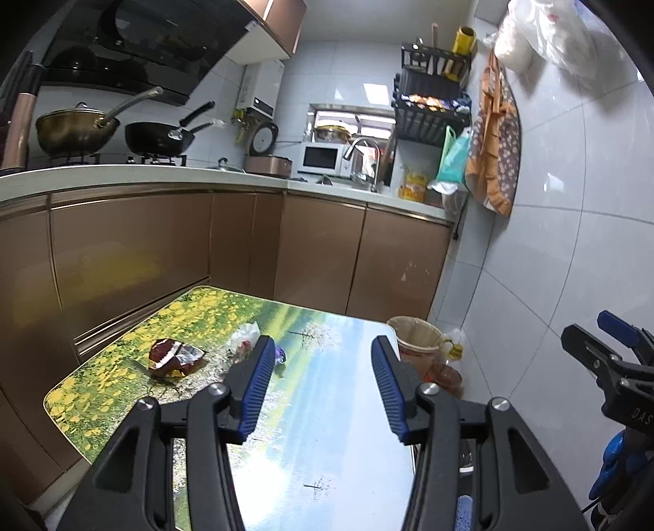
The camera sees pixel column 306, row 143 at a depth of 1.737 m.
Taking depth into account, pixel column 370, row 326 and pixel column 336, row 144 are 1.501 m apart.
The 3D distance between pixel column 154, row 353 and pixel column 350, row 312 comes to 1.161 m.
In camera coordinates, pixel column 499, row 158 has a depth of 0.738 m.
